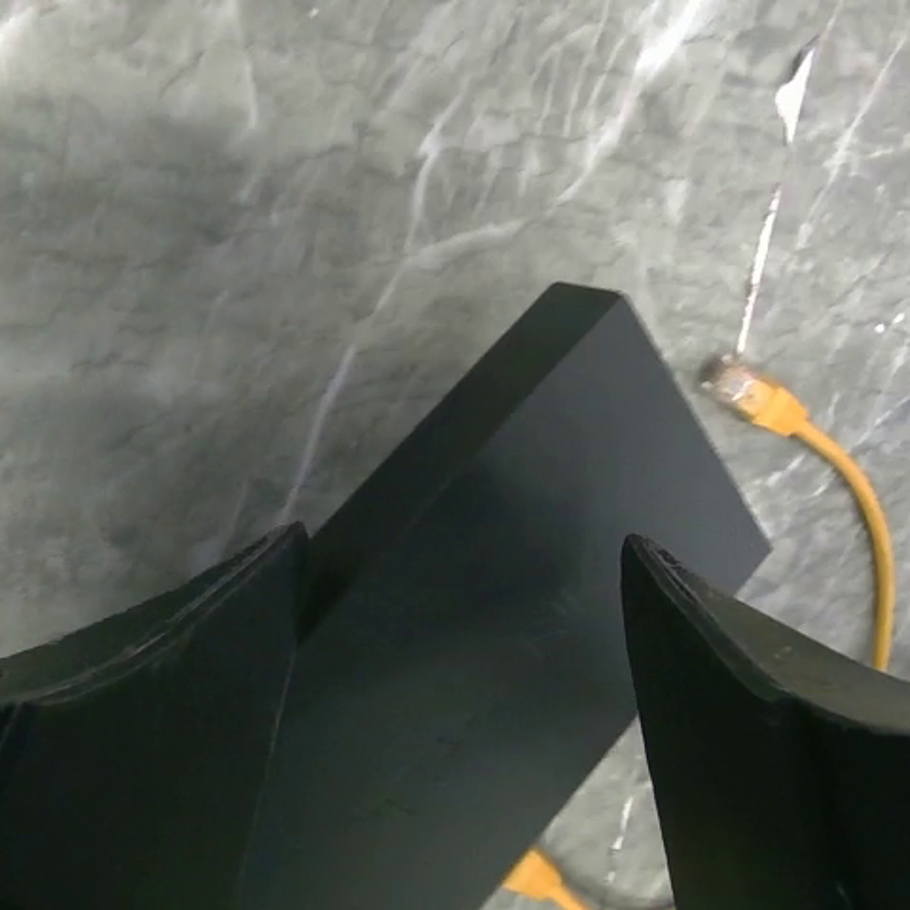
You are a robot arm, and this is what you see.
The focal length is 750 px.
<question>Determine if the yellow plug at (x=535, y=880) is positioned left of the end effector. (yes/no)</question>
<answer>No.</answer>
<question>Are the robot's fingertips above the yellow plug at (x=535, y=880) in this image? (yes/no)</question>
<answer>Yes.</answer>
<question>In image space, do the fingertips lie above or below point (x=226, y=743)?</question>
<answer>Above.</answer>
